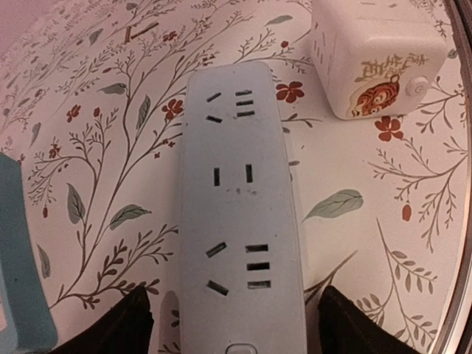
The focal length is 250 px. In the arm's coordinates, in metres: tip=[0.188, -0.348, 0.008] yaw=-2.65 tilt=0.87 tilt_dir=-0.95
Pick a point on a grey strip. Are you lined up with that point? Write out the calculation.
Grey strip: at (240, 213)
Going straight down, the gripper lands at: (234, 302)
Gap right in the image ~ 0.005 m
Gap up in the image ~ 0.033 m
Image right, in the arm's axes = (cos(yaw), sin(yaw)) = (cos(-2.65), sin(-2.65)) = (-0.882, -0.472)
Image up, in the arm's axes = (-sin(yaw), cos(yaw)) = (0.472, -0.882)
Move = gap right * image right + gap up * image up = 0.005 * (-0.882, -0.472) + 0.033 * (0.472, -0.882) = (0.011, -0.031) m
Goal = tip + move = (0.188, -0.348) + (0.011, -0.031) = (0.199, -0.379) m
Length of the move = sqrt(0.011**2 + (-0.031)**2) = 0.033 m
Lined up (within 0.02 m)? 0.033 >= 0.02, so no
